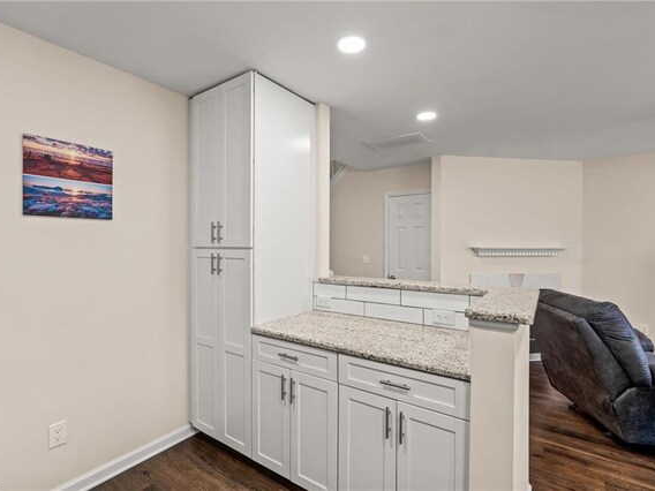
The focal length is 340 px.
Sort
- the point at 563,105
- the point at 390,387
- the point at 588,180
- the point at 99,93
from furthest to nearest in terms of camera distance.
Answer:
the point at 588,180 > the point at 563,105 > the point at 99,93 > the point at 390,387

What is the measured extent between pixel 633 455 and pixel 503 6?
9.61 ft

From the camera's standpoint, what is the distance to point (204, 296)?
2.39m

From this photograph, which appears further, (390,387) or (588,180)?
(588,180)

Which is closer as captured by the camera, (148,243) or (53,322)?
(53,322)

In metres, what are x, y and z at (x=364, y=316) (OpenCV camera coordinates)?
(0.26, 0.49, 2.41)

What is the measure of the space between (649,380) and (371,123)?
2.76 m

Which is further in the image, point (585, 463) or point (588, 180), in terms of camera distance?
point (588, 180)

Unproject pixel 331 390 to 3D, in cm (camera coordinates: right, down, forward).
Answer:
(2, 74, 178)

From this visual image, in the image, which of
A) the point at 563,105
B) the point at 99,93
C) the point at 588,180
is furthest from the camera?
the point at 588,180

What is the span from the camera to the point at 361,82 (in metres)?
2.31

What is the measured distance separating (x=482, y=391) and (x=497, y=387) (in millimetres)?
63

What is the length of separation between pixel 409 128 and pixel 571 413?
2.85 metres

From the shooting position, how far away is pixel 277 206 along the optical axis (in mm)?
2307

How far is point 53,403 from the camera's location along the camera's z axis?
181 centimetres

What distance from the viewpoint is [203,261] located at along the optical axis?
2403 millimetres

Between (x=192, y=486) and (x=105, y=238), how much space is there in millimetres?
1533

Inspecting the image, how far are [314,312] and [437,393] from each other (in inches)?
47.8

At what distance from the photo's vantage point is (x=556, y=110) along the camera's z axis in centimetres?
282

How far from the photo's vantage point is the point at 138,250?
2197mm

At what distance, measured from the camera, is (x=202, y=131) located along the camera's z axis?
2.41 metres

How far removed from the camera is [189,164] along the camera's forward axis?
8.20 feet

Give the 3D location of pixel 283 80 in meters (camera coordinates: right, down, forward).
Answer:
(-0.29, -1.09, 2.26)
